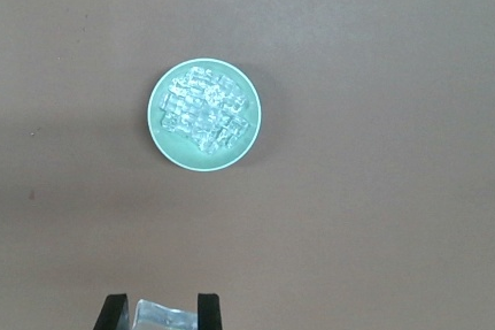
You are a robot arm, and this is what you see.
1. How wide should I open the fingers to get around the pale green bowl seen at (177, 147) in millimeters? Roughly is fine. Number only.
136
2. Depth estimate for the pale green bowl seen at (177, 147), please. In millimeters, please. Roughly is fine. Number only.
558
